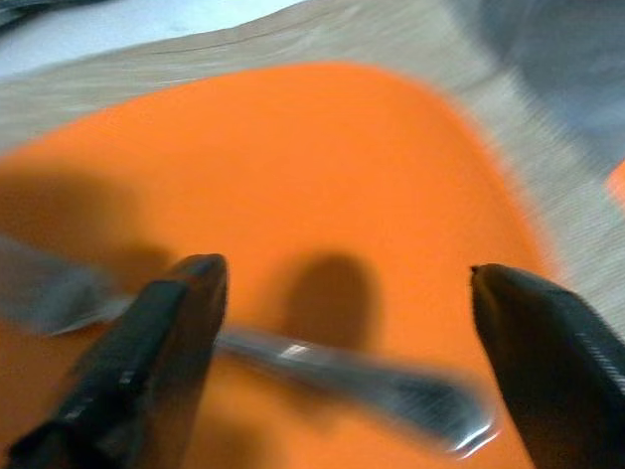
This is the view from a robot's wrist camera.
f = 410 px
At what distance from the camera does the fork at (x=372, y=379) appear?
Roughly 119mm from the viewpoint.
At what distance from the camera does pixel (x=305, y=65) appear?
Roughly 207mm from the viewpoint.
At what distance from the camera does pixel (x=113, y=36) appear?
Roughly 248mm from the viewpoint.
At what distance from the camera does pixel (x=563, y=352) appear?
Roughly 65mm from the viewpoint.
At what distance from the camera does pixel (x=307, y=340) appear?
Roughly 130mm from the viewpoint.
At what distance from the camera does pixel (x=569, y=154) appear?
Roughly 176mm from the viewpoint.
